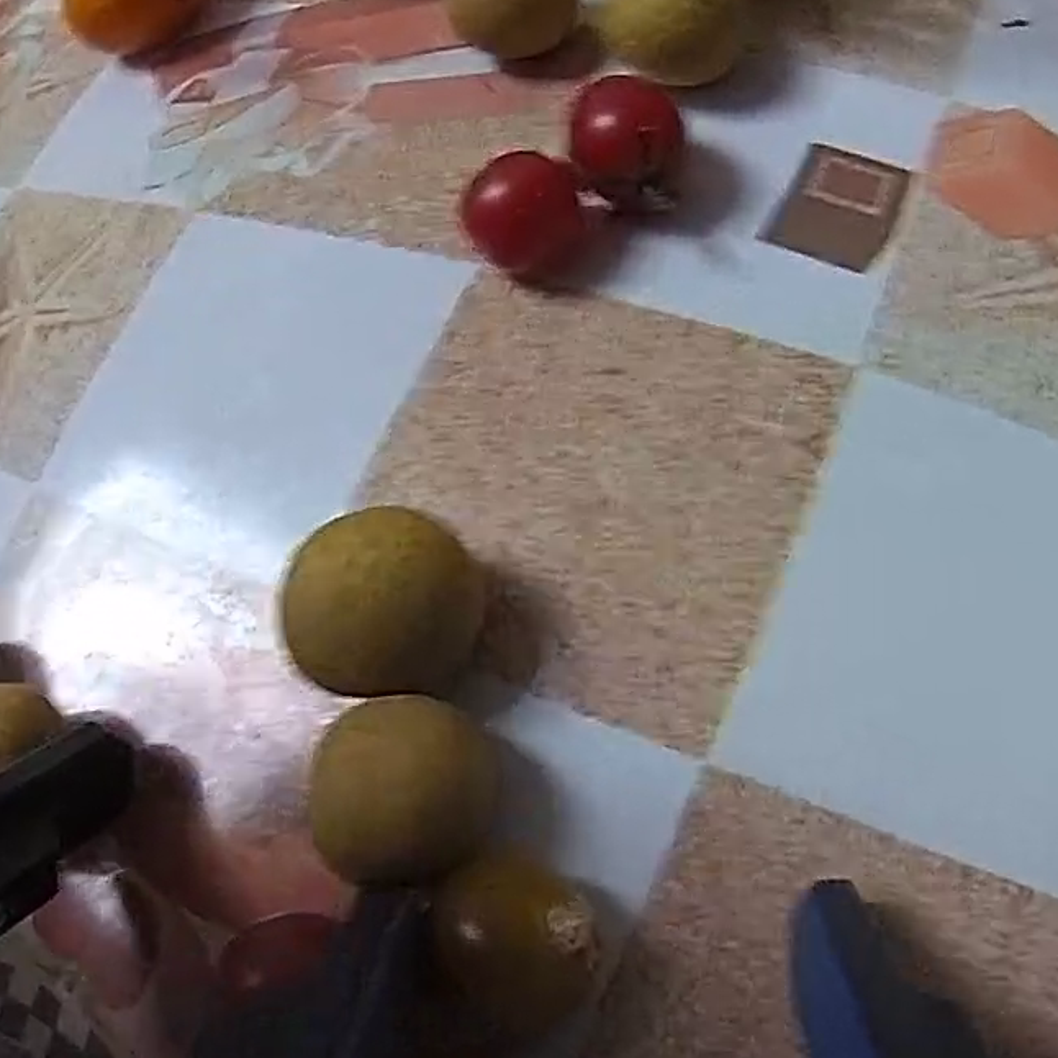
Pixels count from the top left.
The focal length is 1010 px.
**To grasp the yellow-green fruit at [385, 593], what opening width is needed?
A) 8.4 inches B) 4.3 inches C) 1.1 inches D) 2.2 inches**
C) 1.1 inches

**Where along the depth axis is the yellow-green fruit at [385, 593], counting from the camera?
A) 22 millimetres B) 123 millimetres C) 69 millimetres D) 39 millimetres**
B) 123 millimetres

